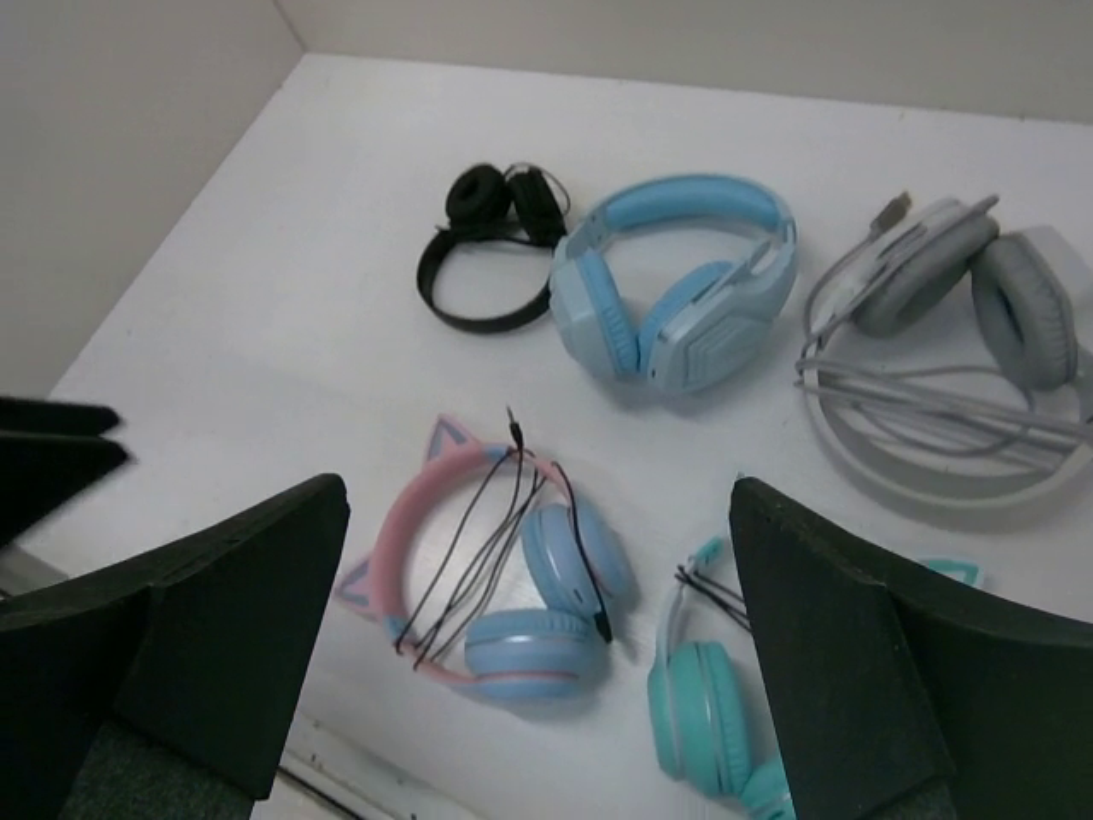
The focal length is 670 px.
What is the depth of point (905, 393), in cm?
49.0
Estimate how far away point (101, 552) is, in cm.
61.9
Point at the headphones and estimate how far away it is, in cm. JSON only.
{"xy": [707, 325], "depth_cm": 47.8}
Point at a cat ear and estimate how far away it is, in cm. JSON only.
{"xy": [450, 436], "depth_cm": 58.4}
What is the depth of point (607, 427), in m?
0.554
